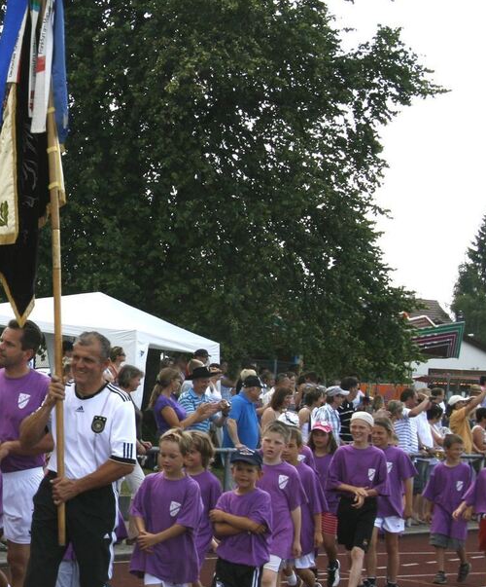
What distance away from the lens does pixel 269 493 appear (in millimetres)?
10420

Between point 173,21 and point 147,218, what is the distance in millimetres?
4455

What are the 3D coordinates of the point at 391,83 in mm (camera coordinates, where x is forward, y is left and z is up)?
(33374, -3676, 5206)

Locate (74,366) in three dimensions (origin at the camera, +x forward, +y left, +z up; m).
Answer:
(7.70, 0.97, -0.42)

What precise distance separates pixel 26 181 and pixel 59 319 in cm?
102

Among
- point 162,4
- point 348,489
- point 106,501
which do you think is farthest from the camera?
point 162,4

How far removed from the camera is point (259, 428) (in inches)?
649

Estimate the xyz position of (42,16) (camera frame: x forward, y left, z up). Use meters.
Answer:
(8.37, 1.25, 1.72)

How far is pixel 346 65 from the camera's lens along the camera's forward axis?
32535 mm

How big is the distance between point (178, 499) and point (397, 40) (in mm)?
25834

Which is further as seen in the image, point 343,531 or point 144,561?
point 343,531

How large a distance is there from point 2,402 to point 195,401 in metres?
7.26

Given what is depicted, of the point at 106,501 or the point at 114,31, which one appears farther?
the point at 114,31

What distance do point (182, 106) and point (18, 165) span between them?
21.4 meters

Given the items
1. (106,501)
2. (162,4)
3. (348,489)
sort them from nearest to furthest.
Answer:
(106,501), (348,489), (162,4)

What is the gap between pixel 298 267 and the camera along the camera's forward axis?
32290 mm

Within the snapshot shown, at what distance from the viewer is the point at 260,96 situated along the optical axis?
3153cm

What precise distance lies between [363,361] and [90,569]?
2688 centimetres

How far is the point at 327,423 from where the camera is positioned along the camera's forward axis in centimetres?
1303

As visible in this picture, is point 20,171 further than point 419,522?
No

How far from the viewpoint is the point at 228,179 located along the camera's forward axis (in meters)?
30.9

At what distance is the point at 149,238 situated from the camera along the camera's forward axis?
100.0 feet

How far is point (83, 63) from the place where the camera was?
96.9 feet
